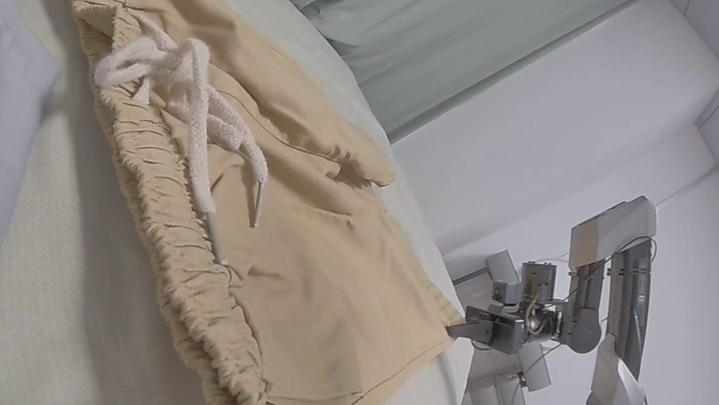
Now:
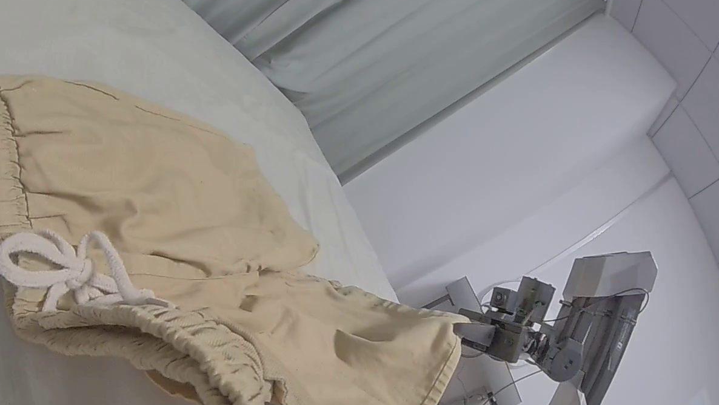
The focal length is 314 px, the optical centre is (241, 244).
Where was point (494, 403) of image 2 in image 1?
[524, 383]
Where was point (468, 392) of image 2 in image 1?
[499, 369]
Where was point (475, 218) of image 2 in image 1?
[520, 189]
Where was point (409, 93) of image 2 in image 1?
[459, 54]
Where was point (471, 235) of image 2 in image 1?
[515, 207]
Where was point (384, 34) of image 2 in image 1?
out of view
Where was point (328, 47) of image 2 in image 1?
out of view
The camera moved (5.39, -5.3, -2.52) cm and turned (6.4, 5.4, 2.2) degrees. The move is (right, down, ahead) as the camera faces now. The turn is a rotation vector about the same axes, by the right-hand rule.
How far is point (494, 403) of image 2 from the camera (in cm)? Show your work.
Match in image 1: (524, 383)
Lens distortion: too large to triangulate
Estimated depth ≈ 169.9 cm
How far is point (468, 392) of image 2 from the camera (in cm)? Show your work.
Match in image 1: (499, 369)
Lens distortion: too large to triangulate
Estimated depth ≈ 200.9 cm
